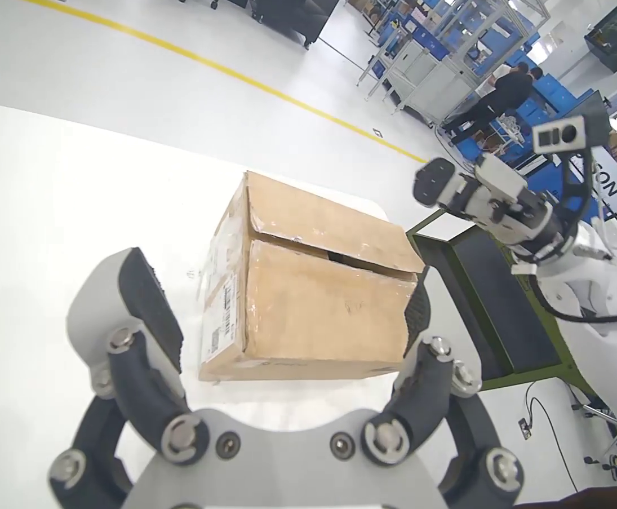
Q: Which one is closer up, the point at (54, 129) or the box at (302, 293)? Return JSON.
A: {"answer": "box at (302, 293)"}
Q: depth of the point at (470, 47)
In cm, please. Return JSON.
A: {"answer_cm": 388.1}
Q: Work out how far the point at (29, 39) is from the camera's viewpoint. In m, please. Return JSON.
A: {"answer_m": 1.126}
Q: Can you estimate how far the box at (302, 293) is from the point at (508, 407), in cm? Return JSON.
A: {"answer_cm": 233.8}
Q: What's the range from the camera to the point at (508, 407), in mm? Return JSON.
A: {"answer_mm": 1869}
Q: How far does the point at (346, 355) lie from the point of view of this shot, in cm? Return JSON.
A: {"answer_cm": 29.4}
